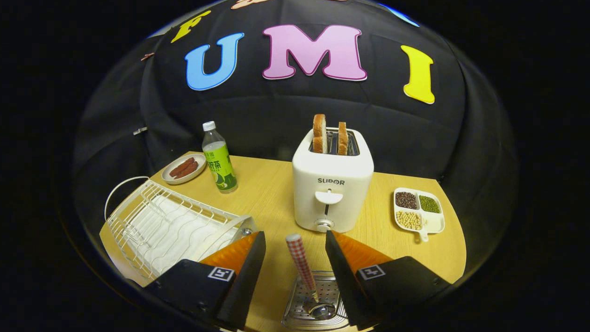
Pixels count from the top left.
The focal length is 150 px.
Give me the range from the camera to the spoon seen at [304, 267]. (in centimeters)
11.2 cm

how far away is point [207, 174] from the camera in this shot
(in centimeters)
46.2 cm

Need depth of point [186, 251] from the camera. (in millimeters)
201 mm

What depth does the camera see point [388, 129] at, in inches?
18.0 in

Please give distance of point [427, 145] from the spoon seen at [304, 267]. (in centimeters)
66.0 cm

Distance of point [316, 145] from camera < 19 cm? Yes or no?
no

